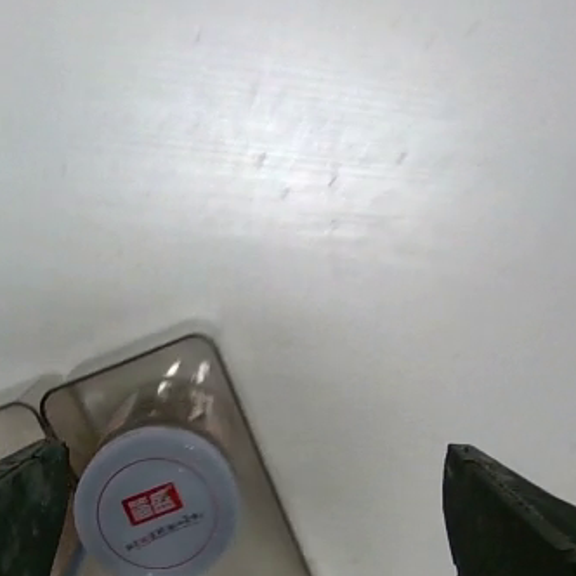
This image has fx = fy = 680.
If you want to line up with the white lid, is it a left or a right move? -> left
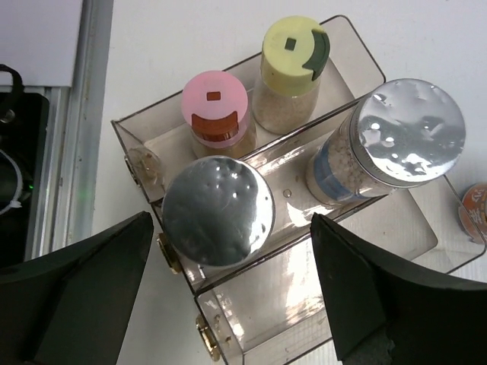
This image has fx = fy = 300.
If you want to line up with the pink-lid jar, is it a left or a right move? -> left
